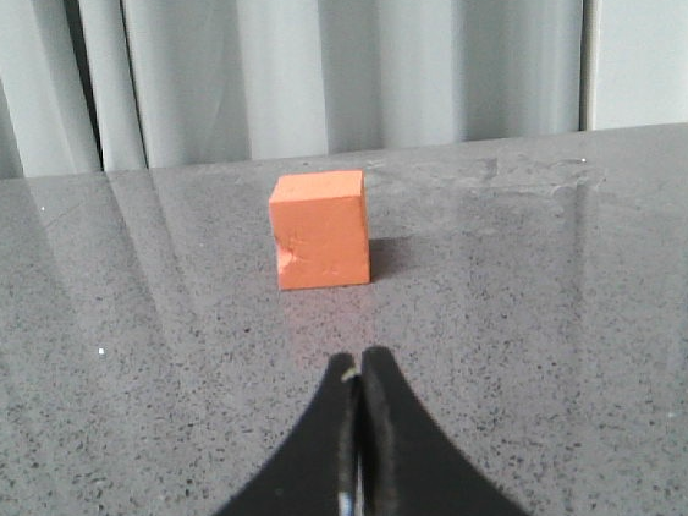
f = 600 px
1. What's the depth of pixel (x=192, y=176) in this frame, in m? A rough figure will do. Format: JSON
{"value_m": 0.70}
2. Is pixel (x=330, y=460) located more distant from the camera compared to pixel (x=304, y=48)? Format: JSON
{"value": false}
3. Estimate the distance from the camera to pixel (x=53, y=231). Use m. A rough figure will do. Format: JSON
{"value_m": 0.56}
